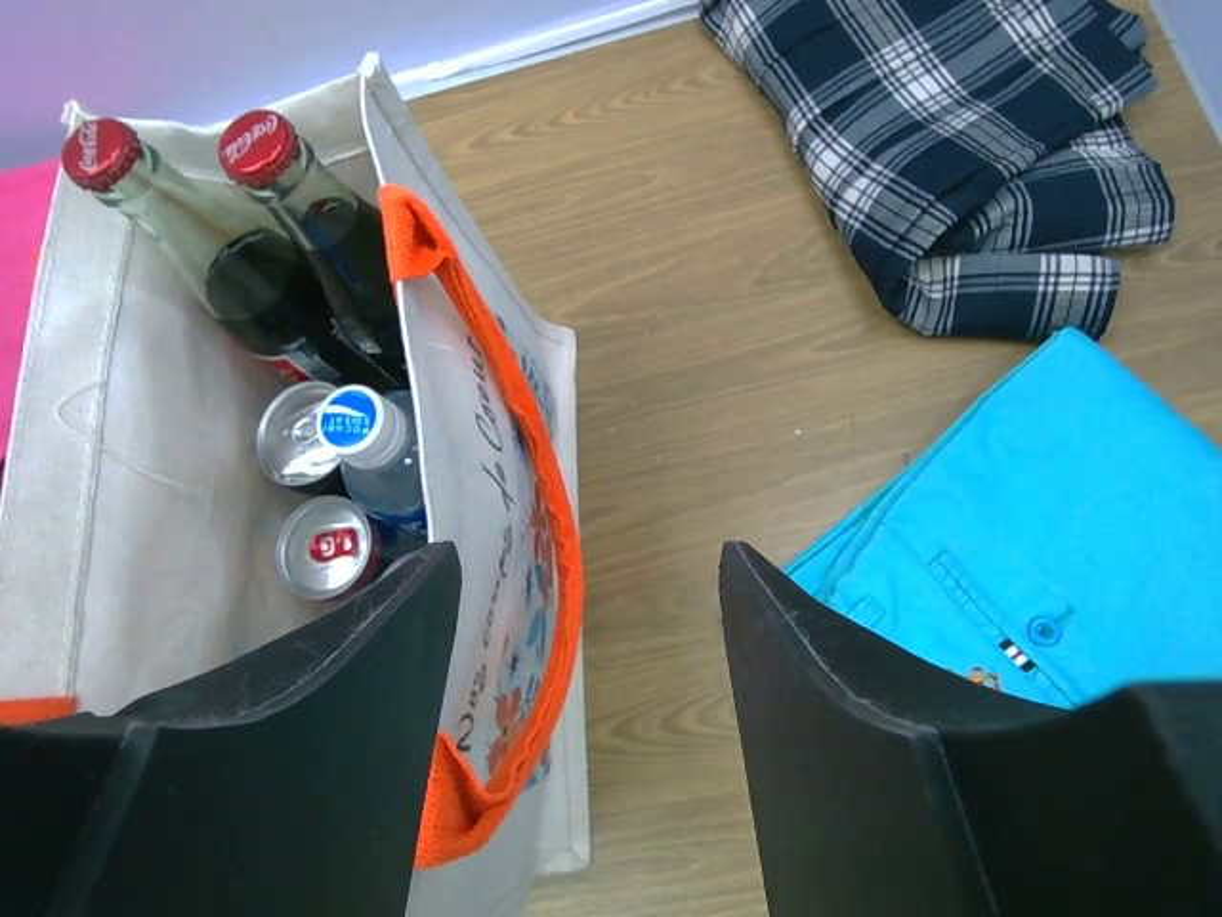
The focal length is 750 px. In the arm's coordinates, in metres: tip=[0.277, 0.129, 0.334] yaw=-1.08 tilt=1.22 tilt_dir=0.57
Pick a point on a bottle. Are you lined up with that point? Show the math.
Bottle: pixel (243, 268)
Going straight down, the gripper lands at: (719, 669)
Offset right in the picture ≈ -0.186 m
Offset up in the picture ≈ 0.163 m
Picture right, in the arm's axes = (cos(yaw), sin(yaw)) = (cos(-1.08), sin(-1.08)) = (0.471, -0.882)
Picture up, in the arm's axes = (-sin(yaw), cos(yaw)) = (0.882, 0.471)
Move = offset right × picture right + offset up × picture up = -0.186 × (0.471, -0.882) + 0.163 × (0.882, 0.471) = (0.056, 0.241) m
Target = tip + move = (0.277, 0.129) + (0.056, 0.241) = (0.333, 0.370) m
Distance to move = √(0.056² + 0.241²) = 0.247 m
Lined up (within 0.02 m)? 0.247 ≥ 0.02, so no
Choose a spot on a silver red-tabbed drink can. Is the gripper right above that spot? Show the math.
Silver red-tabbed drink can: pixel (333, 549)
Going straight down, the gripper lands at: (719, 669)
Offset right in the picture ≈ -0.175 m
Offset up in the picture ≈ 0.052 m
Picture right, in the arm's axes = (cos(yaw), sin(yaw)) = (cos(-1.08), sin(-1.08)) = (0.471, -0.882)
Picture up, in the arm's axes = (-sin(yaw), cos(yaw)) = (0.882, 0.471)
Move = offset right × picture right + offset up × picture up = -0.175 × (0.471, -0.882) + 0.052 × (0.882, 0.471) = (-0.037, 0.179) m
Target = tip + move = (0.277, 0.129) + (-0.037, 0.179) = (0.240, 0.308) m
Distance to move = √((-0.037)² + 0.179²) = 0.183 m
Lined up (within 0.02 m)? 0.183 ≥ 0.02, so no
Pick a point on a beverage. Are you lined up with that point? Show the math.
Beverage: pixel (367, 425)
Going straight down, the gripper lands at: (719, 669)
Offset right in the picture ≈ -0.118 m
Offset up in the picture ≈ 0.083 m
Picture right, in the arm's axes = (cos(yaw), sin(yaw)) = (cos(-1.08), sin(-1.08)) = (0.471, -0.882)
Picture up, in the arm's axes = (-sin(yaw), cos(yaw)) = (0.882, 0.471)
Move = offset right × picture right + offset up × picture up = -0.118 × (0.471, -0.882) + 0.083 × (0.882, 0.471) = (0.018, 0.143) m
Target = tip + move = (0.277, 0.129) + (0.018, 0.143) = (0.295, 0.272) m
Distance to move = √(0.018² + 0.143²) = 0.144 m
Lined up (within 0.02 m)? 0.144 ≥ 0.02, so no
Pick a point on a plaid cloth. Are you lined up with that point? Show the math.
Plaid cloth: pixel (978, 167)
Going straight down, the gripper lands at: (719, 669)
Offset right in the picture ≈ 0.178 m
Offset up in the picture ≈ 0.289 m
Picture right, in the arm's axes = (cos(yaw), sin(yaw)) = (cos(-1.08), sin(-1.08)) = (0.471, -0.882)
Picture up, in the arm's axes = (-sin(yaw), cos(yaw)) = (0.882, 0.471)
Move = offset right × picture right + offset up × picture up = 0.178 × (0.471, -0.882) + 0.289 × (0.882, 0.471) = (0.339, -0.021) m
Target = tip + move = (0.277, 0.129) + (0.339, -0.021) = (0.616, 0.108) m
Distance to move = √(0.339² + (-0.021)²) = 0.340 m
Lined up (within 0.02 m)? 0.340 ≥ 0.02, so no
